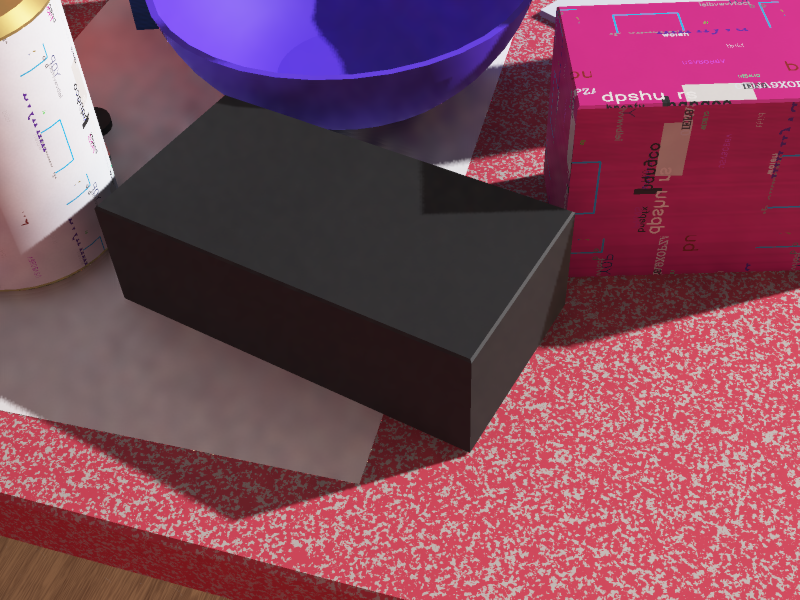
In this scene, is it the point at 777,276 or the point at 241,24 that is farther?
the point at 241,24

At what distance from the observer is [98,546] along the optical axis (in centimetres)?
33.6

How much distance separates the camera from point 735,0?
0.37 meters

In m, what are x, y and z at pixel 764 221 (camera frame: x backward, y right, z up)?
(-0.369, 0.131, 0.028)

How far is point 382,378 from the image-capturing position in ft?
1.09

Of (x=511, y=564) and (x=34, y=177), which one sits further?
(x=34, y=177)

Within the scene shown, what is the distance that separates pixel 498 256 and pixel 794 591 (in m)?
0.13

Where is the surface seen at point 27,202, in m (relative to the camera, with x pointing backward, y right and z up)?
(-0.365, -0.132, 0.035)

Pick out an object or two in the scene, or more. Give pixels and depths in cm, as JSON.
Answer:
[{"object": "box", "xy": [344, 263], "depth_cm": 33.3}]

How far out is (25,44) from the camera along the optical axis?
333mm

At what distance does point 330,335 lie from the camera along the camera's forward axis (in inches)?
13.09

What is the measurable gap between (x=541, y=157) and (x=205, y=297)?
0.538 feet

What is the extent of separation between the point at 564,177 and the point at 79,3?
310 millimetres

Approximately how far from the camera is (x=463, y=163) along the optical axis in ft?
1.44

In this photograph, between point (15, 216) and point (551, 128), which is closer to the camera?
point (15, 216)

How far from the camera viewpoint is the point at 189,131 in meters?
0.39

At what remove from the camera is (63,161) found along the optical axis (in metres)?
0.37

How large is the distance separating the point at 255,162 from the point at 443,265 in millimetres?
86
